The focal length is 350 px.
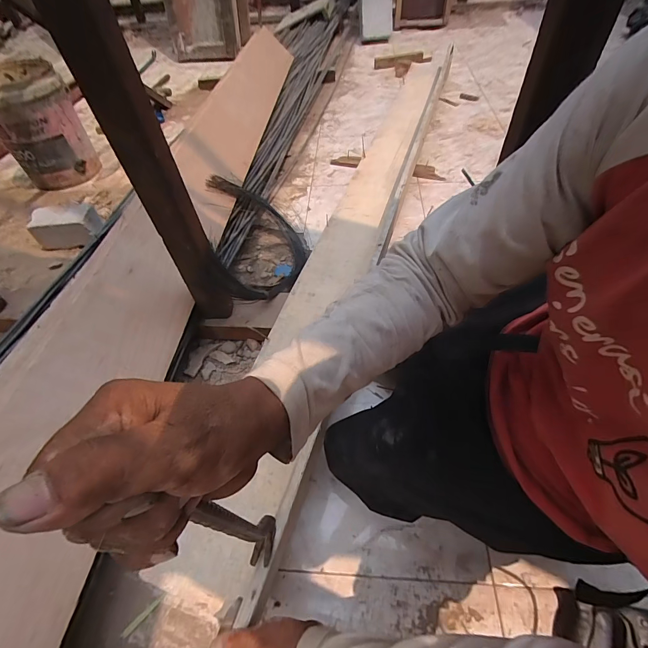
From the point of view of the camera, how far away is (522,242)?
0.27m

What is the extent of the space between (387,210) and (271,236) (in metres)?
0.38

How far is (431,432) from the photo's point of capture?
538mm

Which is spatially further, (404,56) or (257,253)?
(404,56)

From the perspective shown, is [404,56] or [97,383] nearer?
[97,383]

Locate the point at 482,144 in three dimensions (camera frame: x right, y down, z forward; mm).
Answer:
(642, -725, 1428)

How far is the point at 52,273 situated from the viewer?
111.6 centimetres

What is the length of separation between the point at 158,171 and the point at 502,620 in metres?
0.90

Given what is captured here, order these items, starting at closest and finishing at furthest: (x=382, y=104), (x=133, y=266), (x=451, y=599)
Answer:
1. (x=451, y=599)
2. (x=133, y=266)
3. (x=382, y=104)

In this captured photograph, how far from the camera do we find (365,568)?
0.60 metres

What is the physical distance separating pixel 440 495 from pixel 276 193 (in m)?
1.10

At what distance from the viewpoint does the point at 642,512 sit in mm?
234

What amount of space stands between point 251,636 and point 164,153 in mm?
682

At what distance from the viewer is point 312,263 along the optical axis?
0.95 m

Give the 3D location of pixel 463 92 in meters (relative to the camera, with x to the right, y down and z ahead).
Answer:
(0.706, -1.167, 1.783)

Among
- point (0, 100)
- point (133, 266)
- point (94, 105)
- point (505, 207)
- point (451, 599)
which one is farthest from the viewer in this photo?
point (0, 100)

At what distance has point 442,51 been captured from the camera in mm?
2201

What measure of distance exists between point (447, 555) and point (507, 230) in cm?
57.8

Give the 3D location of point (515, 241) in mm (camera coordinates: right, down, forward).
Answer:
(145, -63, 268)

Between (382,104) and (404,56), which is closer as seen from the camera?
(382,104)

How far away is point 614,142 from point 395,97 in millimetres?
1905

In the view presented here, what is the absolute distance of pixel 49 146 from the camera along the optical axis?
129.7 centimetres

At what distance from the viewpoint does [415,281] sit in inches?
12.54
